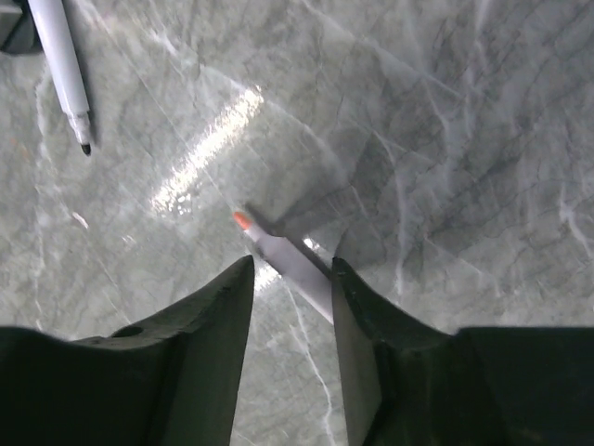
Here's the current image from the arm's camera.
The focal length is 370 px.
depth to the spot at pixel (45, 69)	14 cm
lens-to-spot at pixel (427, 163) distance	13 cm
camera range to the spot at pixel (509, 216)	13 cm
